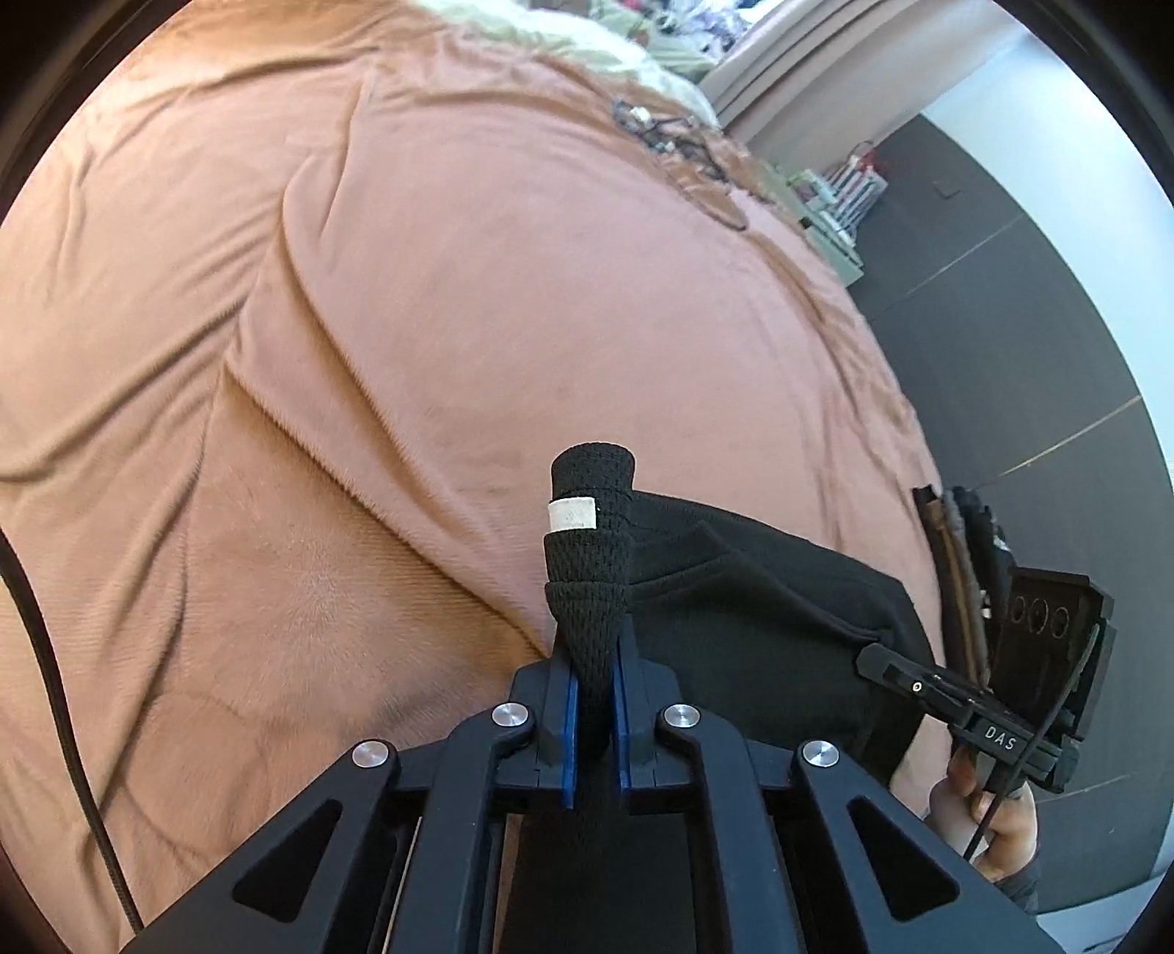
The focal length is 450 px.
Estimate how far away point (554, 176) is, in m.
0.294
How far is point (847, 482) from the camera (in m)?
0.331
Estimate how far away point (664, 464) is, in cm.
22.0
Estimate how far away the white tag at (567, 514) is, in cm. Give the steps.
True span ≈ 1.2 cm
Endpoints: (548, 516), (596, 512)
Apparent span = √((596 − 548)² + (516 − 512)²) = 48 px
Distance from the camera = focal length × true span / apparent span = 450 × 1.2 / 48 = 11.2 cm
